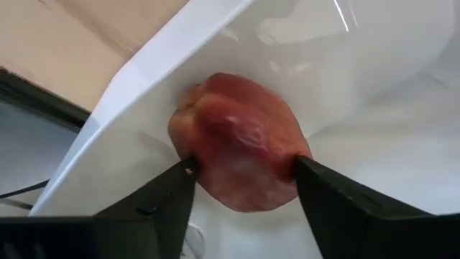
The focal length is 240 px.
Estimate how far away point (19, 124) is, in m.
0.102
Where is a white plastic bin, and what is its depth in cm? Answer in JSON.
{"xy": [374, 144], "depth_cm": 14.3}
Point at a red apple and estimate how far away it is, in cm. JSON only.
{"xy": [241, 158], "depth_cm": 10.0}
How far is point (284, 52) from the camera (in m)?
0.108
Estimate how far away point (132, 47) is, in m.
0.093
